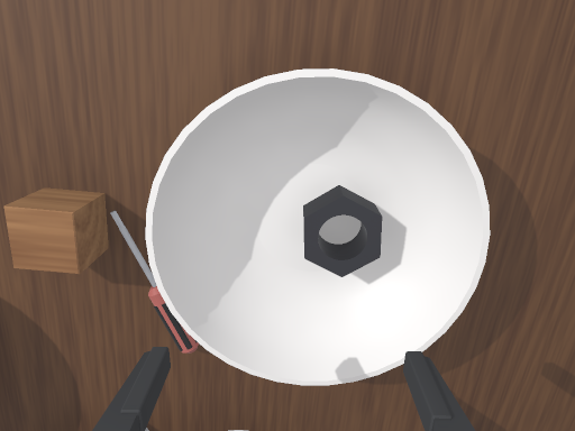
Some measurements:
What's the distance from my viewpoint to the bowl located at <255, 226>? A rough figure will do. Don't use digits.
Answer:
two hundred twenty millimetres
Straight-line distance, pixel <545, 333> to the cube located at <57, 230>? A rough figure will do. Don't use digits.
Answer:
two hundred eighty-two millimetres
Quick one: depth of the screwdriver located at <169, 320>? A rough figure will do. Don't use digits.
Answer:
two hundred thirty-one millimetres
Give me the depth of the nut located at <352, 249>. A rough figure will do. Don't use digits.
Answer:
two hundred ten millimetres
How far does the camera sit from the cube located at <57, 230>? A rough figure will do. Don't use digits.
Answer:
one hundred ninety-one millimetres
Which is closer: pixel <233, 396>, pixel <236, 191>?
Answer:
pixel <236, 191>
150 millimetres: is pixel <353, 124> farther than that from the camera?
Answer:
yes
